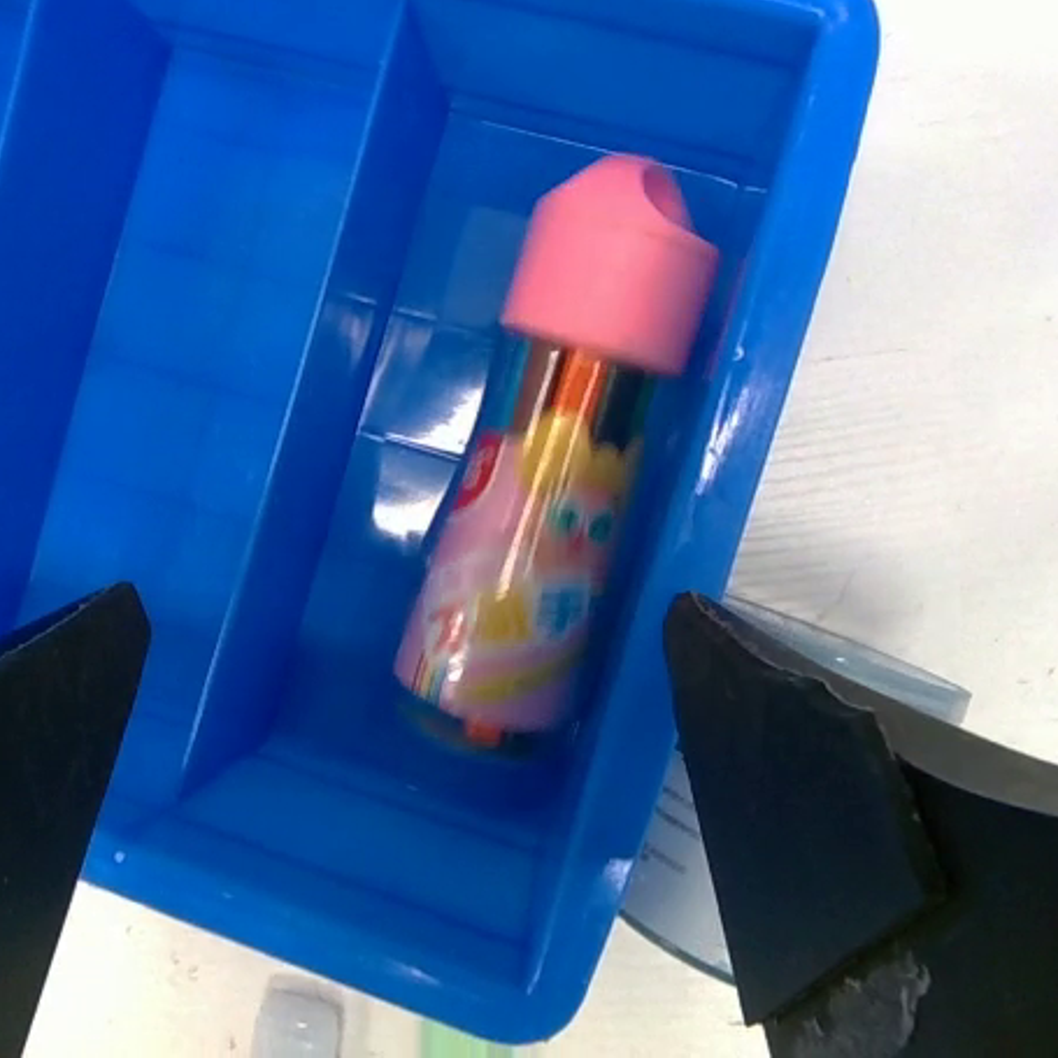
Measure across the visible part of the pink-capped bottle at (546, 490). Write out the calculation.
True span ≈ 13.6 cm
Opposite edges: (470, 735), (649, 163)
Span in pixels = √((649 - 470)² + (735 - 163)²) = 599 px
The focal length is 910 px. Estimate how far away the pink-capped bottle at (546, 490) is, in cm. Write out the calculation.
Distance from the camera = focal length · true span / span in pixels = 910 · 13.6 / 599 = 20.7 cm
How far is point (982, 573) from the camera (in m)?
0.23
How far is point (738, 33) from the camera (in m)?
0.18
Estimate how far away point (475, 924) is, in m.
0.18
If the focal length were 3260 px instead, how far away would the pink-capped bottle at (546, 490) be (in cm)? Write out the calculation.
Distance from the camera = focal length · true span / span in pixels = 3260 · 13.6 / 599 = 74.0 cm
